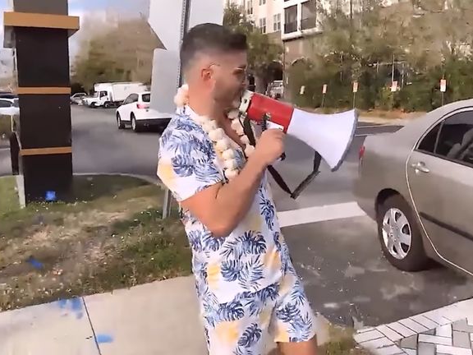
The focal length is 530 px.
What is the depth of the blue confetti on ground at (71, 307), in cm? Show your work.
Endpoints: (56, 305), (84, 305)
Physical size ≈ 16.9 cm
Size in pixels = 84 − 56 = 28 px
Distance = focal length × physical size ÷ size in pixels = 530 × 16.9 ÷ 28 = 319.9 cm
